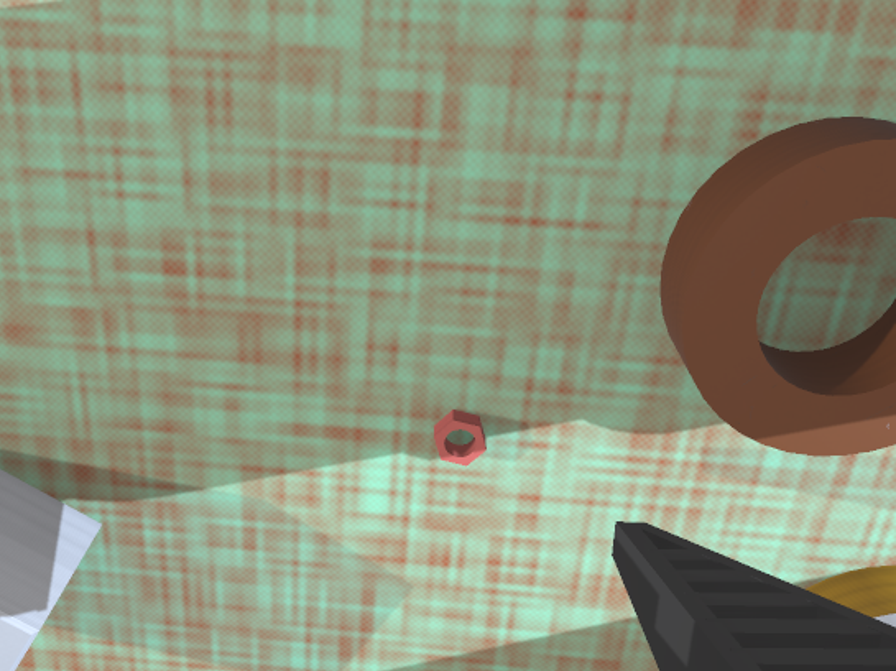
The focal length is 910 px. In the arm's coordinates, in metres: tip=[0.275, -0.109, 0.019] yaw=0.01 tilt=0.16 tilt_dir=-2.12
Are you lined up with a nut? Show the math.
Nut: pixel (459, 451)
Spot straight below the gripper: (333, 365)
Gap right in the picture ≈ 0.027 m
Gap up in the picture ≈ -0.017 m
Picture right, in the arm's axes = (cos(yaw), sin(yaw)) = (cos(0.01), sin(0.01)) = (1.000, 0.010)
Picture up, in the arm's axes = (-sin(yaw), cos(yaw)) = (-0.010, 1.000)
Move = gap right · picture right + gap up · picture up = 0.027 · (1.000, 0.010) + (-0.017) · (-0.010, 1.000) = (0.027, -0.017) m
Target = tip + move = (0.275, -0.109) + (0.027, -0.017) = (0.302, -0.126) m
Distance to move = √(0.027² + (-0.017)²) = 0.032 m
Lined up (within 0.02 m)? 0.032 ≥ 0.02, so no
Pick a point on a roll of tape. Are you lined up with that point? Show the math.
Roll of tape: pixel (737, 267)
Spot straight below the gripper: (333, 365)
Gap right in the picture ≈ 0.069 m
Gap up in the picture ≈ 0.030 m
Picture right, in the arm's axes = (cos(yaw), sin(yaw)) = (cos(0.01), sin(0.01)) = (1.000, 0.010)
Picture up, in the arm's axes = (-sin(yaw), cos(yaw)) = (-0.010, 1.000)
Move = gap right · picture right + gap up · picture up = 0.069 · (1.000, 0.010) + 0.030 · (-0.010, 1.000) = (0.069, 0.031) m
Target = tip + move = (0.275, -0.109) + (0.069, 0.031) = (0.344, -0.078) m
Distance to move = √(0.069² + 0.031²) = 0.076 m
Lined up (within 0.02 m)? 0.076 ≥ 0.02, so no
